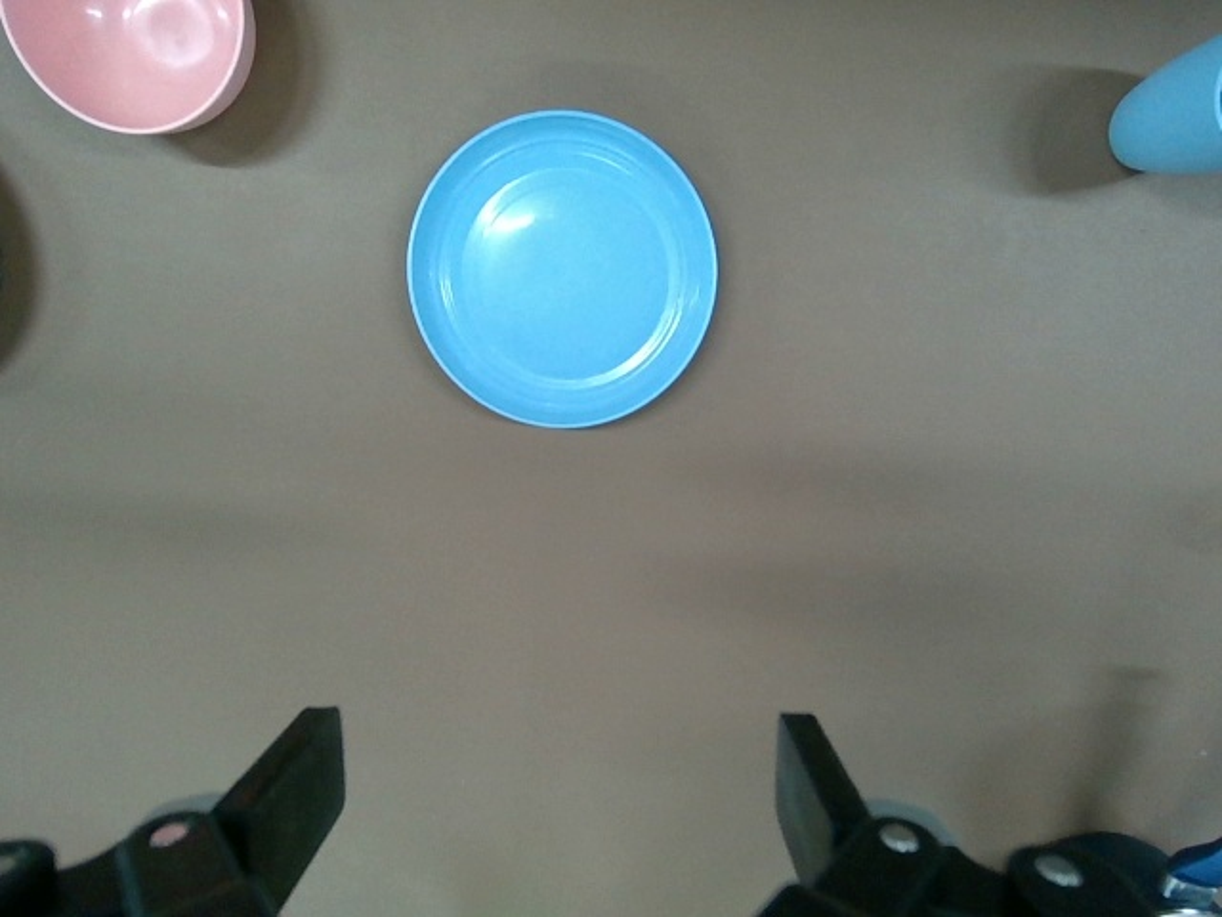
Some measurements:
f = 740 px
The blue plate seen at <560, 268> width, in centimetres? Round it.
20
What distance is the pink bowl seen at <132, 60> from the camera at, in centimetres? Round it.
46
